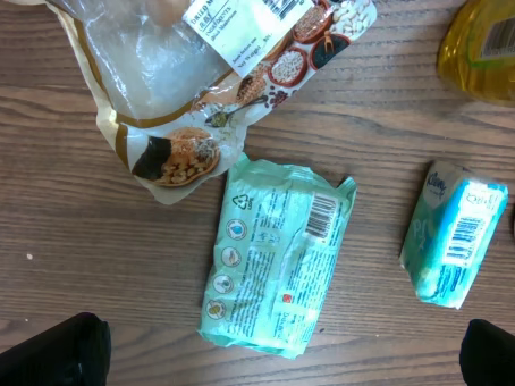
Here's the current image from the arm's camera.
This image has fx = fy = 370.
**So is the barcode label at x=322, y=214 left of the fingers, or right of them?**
My answer: right.

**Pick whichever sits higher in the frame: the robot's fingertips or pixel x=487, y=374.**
The robot's fingertips are higher in the frame.

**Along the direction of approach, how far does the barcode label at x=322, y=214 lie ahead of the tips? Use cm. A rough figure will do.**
12 cm forward.

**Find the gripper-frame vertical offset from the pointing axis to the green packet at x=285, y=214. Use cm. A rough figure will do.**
The up/down offset of the green packet at x=285, y=214 from the tool axis, in the end effector's frame, is 3 cm down.

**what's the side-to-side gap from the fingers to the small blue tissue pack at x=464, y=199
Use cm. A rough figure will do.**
Roughly 9 cm to the right.

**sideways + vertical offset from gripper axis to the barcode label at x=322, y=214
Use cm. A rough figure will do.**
The gripper should go 2 cm to the right and 3 cm down.

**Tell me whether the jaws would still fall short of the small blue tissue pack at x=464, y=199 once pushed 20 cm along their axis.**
No.

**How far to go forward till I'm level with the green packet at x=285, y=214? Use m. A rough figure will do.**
It's 0.12 m.

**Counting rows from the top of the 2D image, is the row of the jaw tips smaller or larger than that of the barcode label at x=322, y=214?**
The row number is larger for the jaw tips.

